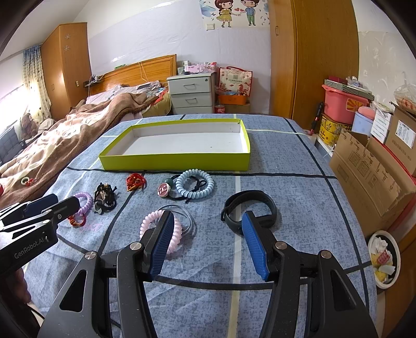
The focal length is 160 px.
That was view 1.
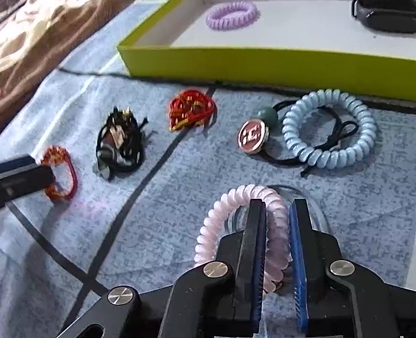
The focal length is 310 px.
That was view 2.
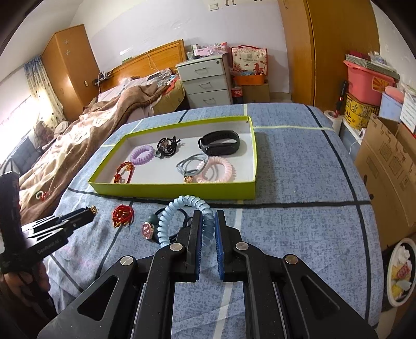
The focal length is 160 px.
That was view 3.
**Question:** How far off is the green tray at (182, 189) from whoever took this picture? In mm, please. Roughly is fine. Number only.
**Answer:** 181

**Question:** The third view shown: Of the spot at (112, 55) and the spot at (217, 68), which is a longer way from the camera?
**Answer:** spot at (112, 55)

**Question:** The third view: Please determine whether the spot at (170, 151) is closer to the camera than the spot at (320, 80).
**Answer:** Yes

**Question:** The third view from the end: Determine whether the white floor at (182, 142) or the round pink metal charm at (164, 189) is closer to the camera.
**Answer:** round pink metal charm

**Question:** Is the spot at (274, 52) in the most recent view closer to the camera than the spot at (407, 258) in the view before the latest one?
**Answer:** No

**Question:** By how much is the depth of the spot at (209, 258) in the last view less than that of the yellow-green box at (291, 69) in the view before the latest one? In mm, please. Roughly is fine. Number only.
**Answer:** 37

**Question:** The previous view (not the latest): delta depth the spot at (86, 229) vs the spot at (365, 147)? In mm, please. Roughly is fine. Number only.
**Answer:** 39

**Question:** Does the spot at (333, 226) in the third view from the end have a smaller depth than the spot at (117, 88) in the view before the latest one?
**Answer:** Yes

